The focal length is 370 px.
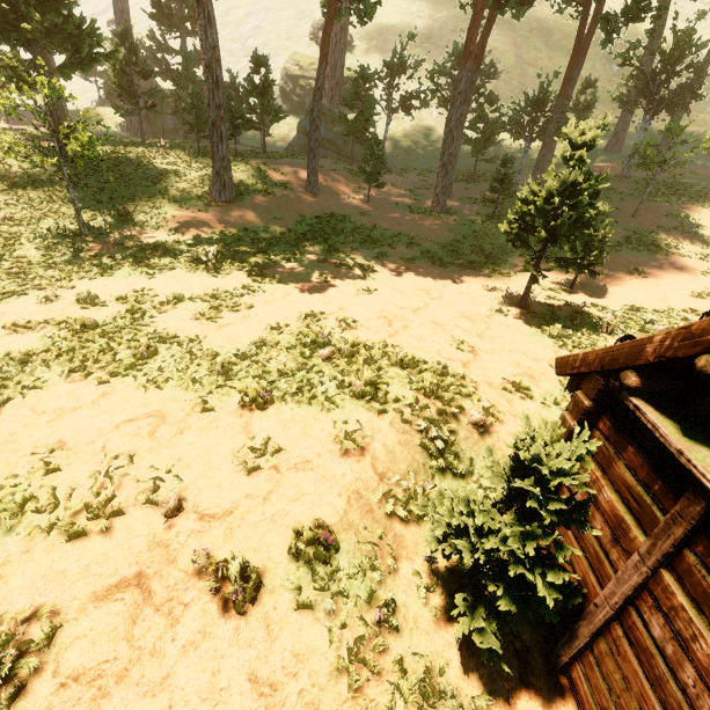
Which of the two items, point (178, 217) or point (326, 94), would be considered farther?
point (326, 94)

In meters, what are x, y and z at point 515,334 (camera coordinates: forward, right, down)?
(12.14, 5.24, -0.68)

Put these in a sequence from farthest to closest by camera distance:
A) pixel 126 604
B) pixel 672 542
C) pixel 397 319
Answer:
pixel 397 319
pixel 126 604
pixel 672 542

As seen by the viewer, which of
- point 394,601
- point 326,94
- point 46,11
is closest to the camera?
point 394,601

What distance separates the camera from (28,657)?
429 centimetres

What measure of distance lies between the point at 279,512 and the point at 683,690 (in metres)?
4.89

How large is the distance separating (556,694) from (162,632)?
5.18 meters

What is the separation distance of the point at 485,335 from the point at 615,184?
1004 inches

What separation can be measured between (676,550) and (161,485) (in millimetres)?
6664

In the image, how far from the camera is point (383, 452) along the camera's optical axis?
6906mm

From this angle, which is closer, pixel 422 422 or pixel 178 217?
pixel 422 422

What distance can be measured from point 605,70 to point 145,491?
68.1 meters

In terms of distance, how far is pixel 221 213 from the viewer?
59.5ft

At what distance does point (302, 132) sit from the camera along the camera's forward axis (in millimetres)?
31358

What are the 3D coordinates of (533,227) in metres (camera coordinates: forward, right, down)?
(12.82, 6.13, -4.39)

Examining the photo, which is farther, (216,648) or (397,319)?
(397,319)

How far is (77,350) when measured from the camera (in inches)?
345

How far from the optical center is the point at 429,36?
49319 millimetres

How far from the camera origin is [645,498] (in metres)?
4.09

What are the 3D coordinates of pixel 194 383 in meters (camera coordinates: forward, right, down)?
(7.92, -3.46, 0.62)

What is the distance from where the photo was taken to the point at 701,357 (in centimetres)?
338

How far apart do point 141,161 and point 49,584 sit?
2230cm

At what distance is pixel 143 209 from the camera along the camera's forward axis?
17319 millimetres
